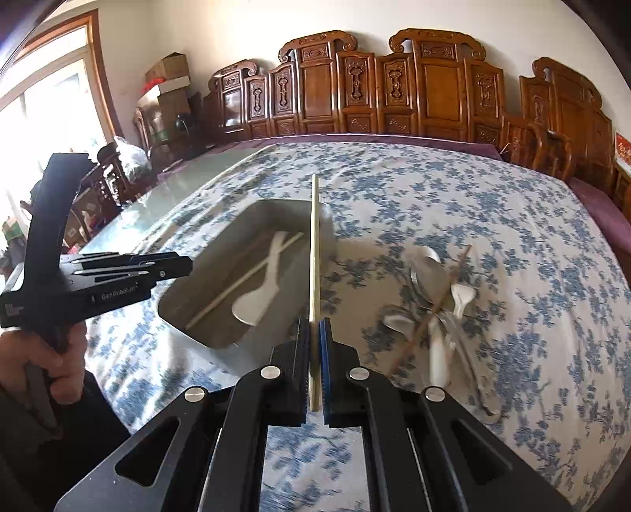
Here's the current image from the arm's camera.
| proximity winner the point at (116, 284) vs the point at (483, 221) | point at (116, 284) |
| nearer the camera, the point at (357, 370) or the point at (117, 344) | point at (357, 370) |
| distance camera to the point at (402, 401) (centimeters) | 7 |
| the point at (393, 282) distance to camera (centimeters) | 25 |
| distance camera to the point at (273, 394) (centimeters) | 7 |
